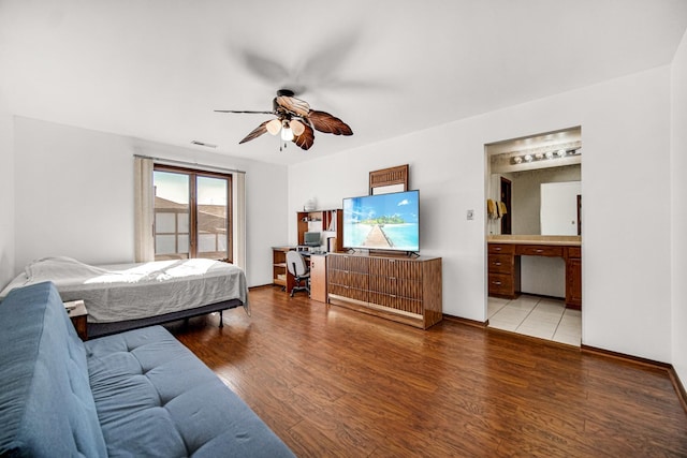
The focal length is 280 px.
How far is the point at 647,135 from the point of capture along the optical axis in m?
2.45

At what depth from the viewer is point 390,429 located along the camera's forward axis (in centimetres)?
172

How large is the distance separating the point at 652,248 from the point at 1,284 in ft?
20.2

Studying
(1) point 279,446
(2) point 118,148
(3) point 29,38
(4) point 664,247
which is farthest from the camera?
(2) point 118,148

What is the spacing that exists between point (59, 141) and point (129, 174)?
0.81m

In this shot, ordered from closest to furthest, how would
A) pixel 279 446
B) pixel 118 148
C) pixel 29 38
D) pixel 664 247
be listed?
pixel 279 446
pixel 29 38
pixel 664 247
pixel 118 148

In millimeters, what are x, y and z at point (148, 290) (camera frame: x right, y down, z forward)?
(-2054, 645, 2959)

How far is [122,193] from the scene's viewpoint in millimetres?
4156

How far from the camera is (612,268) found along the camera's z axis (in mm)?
2615

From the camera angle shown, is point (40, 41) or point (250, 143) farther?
point (250, 143)

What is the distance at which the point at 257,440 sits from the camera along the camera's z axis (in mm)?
1083

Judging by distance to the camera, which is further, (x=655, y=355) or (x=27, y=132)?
(x=27, y=132)

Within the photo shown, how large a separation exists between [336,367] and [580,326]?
2967 millimetres

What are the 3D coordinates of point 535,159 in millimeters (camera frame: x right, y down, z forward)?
(3280, -1194, 4805)

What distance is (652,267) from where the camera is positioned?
7.99 ft

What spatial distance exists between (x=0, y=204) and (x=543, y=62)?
5.19 meters

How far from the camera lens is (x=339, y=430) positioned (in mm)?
1716

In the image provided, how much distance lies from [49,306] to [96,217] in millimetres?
3235

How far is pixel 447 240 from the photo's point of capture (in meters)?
3.73

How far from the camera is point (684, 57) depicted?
203cm

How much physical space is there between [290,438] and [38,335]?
133 centimetres

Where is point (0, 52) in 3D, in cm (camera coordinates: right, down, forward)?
(-261, -135, 214)
